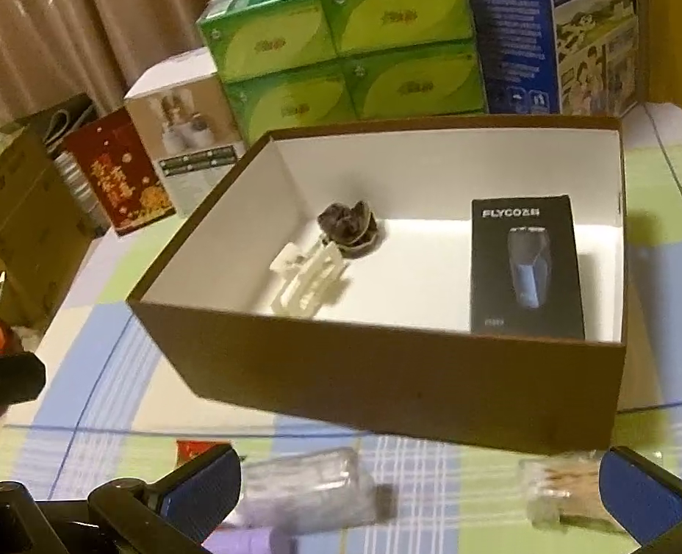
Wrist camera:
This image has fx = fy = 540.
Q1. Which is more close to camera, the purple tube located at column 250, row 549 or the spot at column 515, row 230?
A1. purple tube located at column 250, row 549

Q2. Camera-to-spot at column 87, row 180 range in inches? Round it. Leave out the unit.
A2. 25

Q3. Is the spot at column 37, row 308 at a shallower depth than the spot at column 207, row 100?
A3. Nope

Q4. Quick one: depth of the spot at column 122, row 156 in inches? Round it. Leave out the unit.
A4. 25

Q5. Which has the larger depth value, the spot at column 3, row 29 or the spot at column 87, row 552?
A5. spot at column 3, row 29

